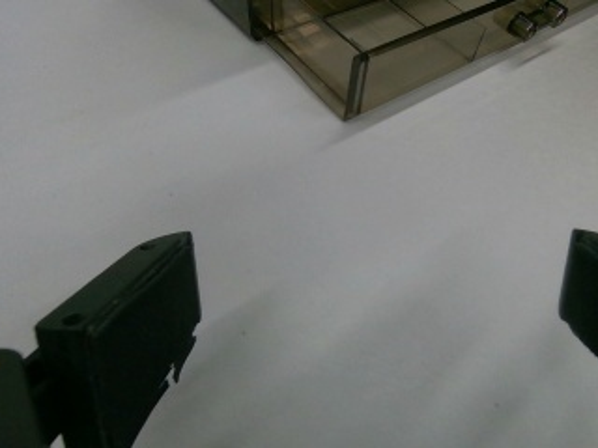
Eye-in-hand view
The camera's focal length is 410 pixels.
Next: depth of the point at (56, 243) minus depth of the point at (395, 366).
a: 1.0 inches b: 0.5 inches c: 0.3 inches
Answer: a
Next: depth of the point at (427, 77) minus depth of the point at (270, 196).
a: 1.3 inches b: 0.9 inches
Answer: a
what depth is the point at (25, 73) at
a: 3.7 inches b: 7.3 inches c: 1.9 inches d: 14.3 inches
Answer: b
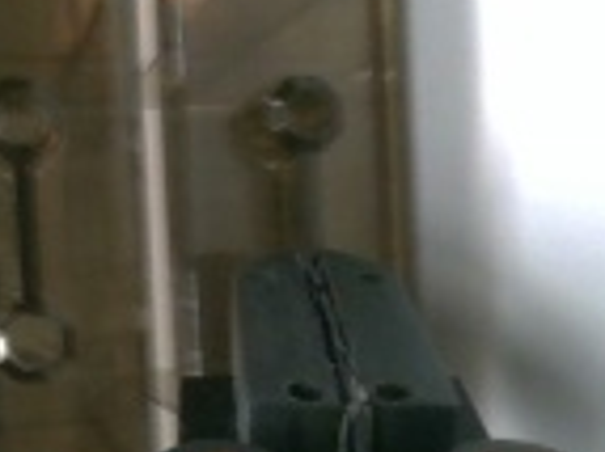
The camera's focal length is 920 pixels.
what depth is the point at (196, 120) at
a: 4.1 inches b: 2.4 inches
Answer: a
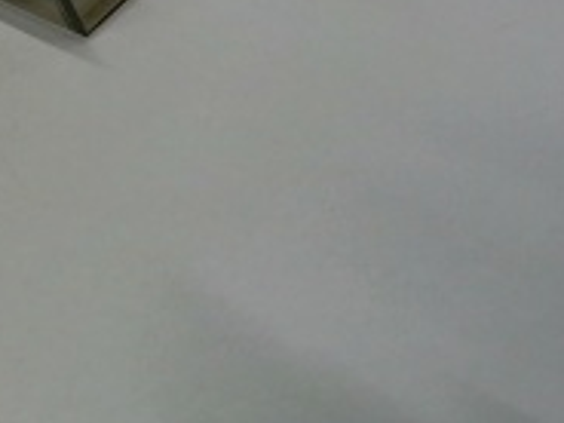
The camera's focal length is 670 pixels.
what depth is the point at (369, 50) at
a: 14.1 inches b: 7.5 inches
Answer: b
